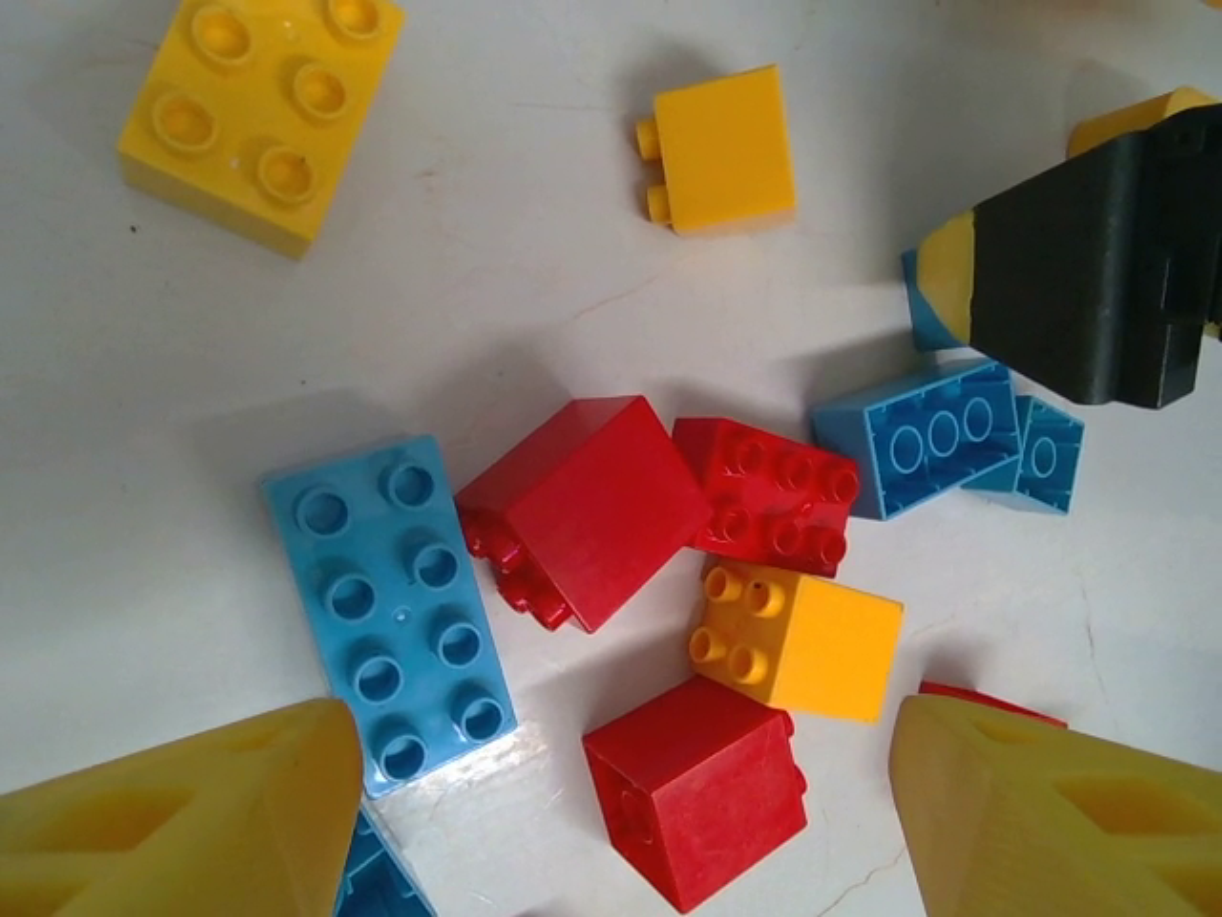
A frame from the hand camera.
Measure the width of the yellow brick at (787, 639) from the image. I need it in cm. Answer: 3.1cm.
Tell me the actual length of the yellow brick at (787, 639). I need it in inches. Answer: 1.9in.
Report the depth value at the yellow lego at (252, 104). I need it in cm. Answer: 12.5cm.
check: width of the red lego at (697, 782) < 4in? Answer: Yes.
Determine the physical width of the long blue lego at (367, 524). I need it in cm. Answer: 3.0cm.
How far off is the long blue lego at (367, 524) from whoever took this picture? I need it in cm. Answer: 13.8cm.
